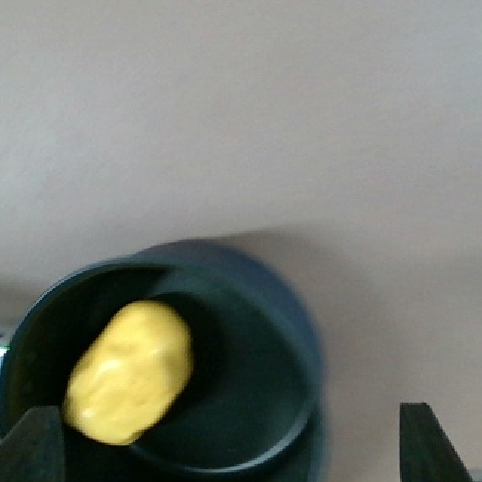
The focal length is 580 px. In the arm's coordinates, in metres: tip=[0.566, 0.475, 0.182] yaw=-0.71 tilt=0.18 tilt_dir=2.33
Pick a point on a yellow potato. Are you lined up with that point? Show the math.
Yellow potato: at (135, 370)
Where the gripper would land: (283, 315)
Offset right in the picture ≈ -0.075 m
Offset up in the picture ≈ -0.032 m
Picture right, in the arm's axes = (cos(yaw), sin(yaw)) = (cos(-0.71), sin(-0.71)) = (0.758, -0.652)
Picture up, in the arm's axes = (-sin(yaw), cos(yaw)) = (0.652, 0.758)
Move = offset right * picture right + offset up * picture up = -0.075 * (0.758, -0.652) + (-0.032) * (0.652, 0.758) = (-0.078, 0.025) m
Goal = tip + move = (0.566, 0.475) + (-0.078, 0.025) = (0.488, 0.500) m
Distance to move = sqrt((-0.078)^2 + 0.025^2) = 0.082 m
Lined up (within 0.02 m)? 0.082 >= 0.02, so no
